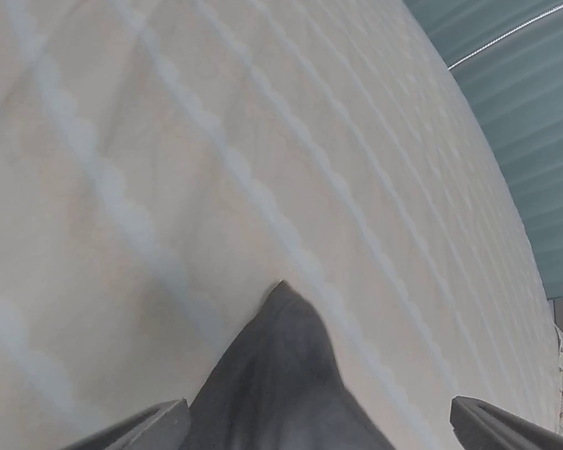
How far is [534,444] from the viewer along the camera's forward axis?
40 mm

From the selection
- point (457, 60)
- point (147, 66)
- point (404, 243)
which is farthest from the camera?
point (457, 60)

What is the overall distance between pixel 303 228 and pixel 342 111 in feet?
0.505

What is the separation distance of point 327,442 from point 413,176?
1.018 feet

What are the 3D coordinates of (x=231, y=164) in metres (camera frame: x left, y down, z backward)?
(0.033, -0.040, -0.186)

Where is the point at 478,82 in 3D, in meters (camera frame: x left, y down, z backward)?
(-0.789, -0.626, -0.969)

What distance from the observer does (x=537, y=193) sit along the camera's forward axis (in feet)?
3.233

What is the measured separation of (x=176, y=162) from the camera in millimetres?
165

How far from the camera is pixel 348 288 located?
209 millimetres

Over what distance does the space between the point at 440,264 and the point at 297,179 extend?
0.217m

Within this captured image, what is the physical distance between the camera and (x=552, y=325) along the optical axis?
31.89 inches

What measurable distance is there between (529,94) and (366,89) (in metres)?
1.082

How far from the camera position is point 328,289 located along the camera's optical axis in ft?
0.648

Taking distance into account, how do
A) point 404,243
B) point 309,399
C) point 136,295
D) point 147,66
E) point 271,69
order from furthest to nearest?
point 404,243, point 271,69, point 147,66, point 309,399, point 136,295

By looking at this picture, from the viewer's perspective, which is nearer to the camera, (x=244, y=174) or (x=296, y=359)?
(x=296, y=359)

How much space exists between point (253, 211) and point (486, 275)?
1.444ft

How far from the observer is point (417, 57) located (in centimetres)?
57.4

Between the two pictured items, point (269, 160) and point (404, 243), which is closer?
point (269, 160)

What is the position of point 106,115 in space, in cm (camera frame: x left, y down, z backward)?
(10.0, -6.4, -14.9)

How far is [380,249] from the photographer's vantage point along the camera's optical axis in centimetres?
24.8

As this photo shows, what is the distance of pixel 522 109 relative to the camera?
0.899m

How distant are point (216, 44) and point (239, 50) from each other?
0.071 ft

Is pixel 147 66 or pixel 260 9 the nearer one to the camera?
pixel 147 66
